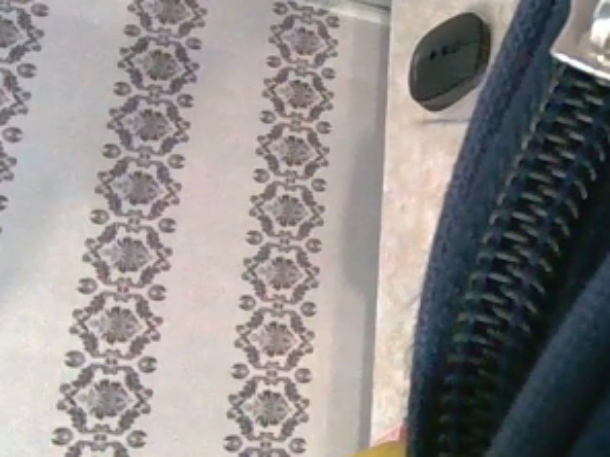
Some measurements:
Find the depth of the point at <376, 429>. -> Around 664 mm.
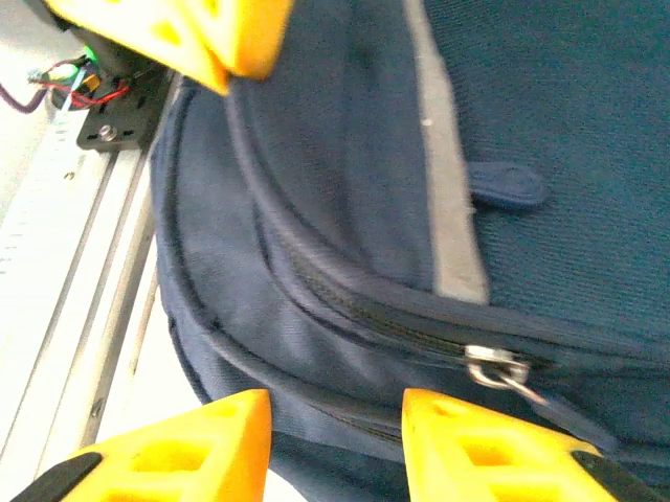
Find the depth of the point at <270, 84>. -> Around 96 mm.
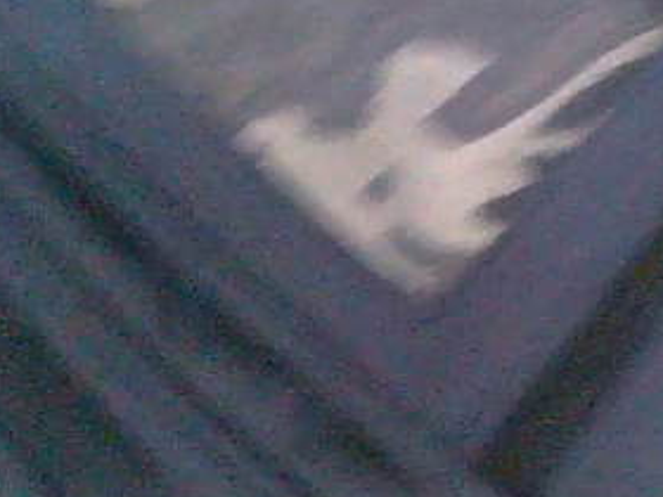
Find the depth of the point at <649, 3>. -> Around 176 mm.
